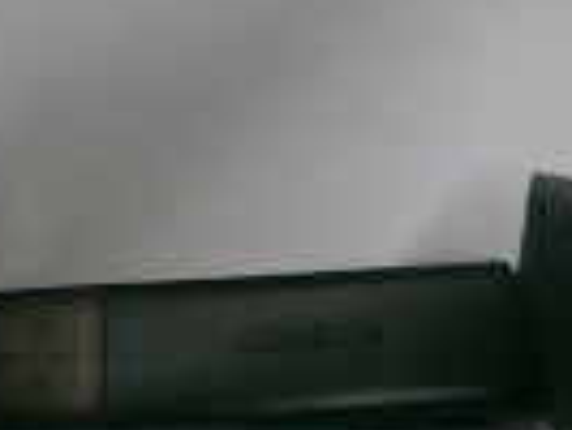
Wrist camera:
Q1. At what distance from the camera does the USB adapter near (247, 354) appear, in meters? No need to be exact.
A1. About 0.09m.

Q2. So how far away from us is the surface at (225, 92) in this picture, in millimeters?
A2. About 127mm.

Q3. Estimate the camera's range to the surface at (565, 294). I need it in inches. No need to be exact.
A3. About 3in.

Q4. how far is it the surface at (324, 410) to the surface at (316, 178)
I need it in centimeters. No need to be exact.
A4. About 4cm.

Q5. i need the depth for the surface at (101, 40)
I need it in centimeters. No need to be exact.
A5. About 13cm.

